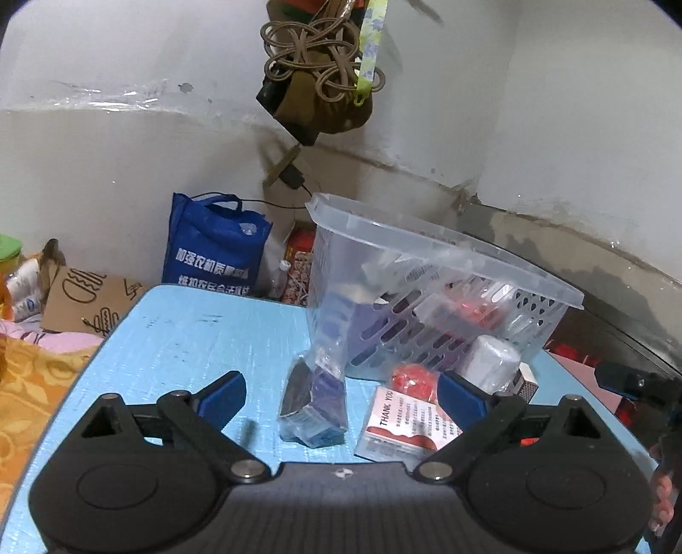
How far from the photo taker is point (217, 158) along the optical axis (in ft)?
2.399

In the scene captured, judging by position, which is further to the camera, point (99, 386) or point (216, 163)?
point (216, 163)

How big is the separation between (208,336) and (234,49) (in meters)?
0.790

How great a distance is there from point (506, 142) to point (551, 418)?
4.676 feet

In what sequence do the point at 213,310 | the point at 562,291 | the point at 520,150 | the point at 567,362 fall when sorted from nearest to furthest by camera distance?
the point at 562,291 → the point at 213,310 → the point at 567,362 → the point at 520,150

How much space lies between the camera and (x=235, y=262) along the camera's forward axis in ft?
2.408

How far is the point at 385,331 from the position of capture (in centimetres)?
24.1

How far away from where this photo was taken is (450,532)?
4.1 cm

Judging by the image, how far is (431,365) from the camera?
0.266 metres

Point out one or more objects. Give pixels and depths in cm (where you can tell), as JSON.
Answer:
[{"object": "white cylinder", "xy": [489, 358], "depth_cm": 21.4}, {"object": "blue tote bag", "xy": [213, 247], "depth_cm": 70.2}, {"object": "light blue table", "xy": [183, 341], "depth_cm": 23.9}, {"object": "clear plastic basket", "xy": [528, 277]}]

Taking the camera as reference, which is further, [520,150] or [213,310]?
[520,150]

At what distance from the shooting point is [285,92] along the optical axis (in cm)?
56.3

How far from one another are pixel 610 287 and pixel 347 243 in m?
1.073

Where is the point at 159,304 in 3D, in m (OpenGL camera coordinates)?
(-0.178, -0.002, -0.277)

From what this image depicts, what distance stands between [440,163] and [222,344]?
1.137 m

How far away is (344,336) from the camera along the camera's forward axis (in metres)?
0.243

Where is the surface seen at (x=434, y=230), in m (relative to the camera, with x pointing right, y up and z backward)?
(0.121, 0.092, -0.390)

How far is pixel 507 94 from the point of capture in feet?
3.498
